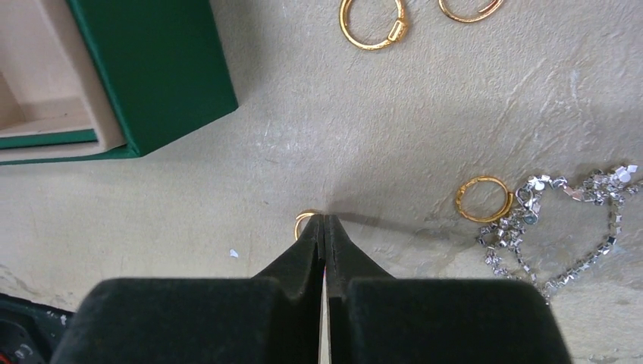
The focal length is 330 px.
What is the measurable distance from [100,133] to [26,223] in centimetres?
21.6

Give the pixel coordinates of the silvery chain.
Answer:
(569,228)

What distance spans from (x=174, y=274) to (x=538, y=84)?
0.221m

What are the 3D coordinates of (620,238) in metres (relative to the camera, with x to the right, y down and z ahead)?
(0.113, 0.020, 0.126)

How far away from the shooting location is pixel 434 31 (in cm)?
11.2

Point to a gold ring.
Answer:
(304, 221)

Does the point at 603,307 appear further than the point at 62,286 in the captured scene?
No

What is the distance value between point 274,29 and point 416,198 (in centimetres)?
8.9

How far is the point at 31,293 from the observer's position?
283mm

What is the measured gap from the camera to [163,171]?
17.5 centimetres

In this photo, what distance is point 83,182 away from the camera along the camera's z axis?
0.197 metres

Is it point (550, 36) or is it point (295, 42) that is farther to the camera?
point (295, 42)

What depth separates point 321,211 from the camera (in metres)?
0.159

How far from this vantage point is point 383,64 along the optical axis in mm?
121

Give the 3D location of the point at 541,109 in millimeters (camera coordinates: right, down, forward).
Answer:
(74, -27, 114)

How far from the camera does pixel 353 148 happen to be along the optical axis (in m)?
0.139

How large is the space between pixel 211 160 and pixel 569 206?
0.156 m

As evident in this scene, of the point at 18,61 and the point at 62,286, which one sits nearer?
the point at 18,61

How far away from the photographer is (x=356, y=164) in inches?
5.61
